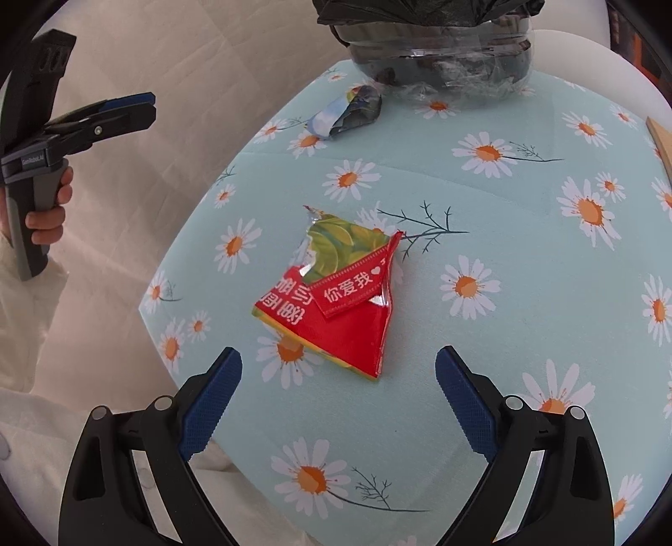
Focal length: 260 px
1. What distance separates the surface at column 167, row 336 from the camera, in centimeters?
Roughly 24.9 centimeters
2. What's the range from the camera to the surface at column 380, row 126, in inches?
Roughly 9.6 inches
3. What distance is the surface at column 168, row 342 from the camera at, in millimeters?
Roughly 245 millimeters
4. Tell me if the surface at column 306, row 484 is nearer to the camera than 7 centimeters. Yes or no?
No
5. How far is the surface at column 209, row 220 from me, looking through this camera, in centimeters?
Roughly 30.0 centimeters
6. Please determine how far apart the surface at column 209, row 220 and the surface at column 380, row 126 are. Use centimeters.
Roughly 23.7 centimeters
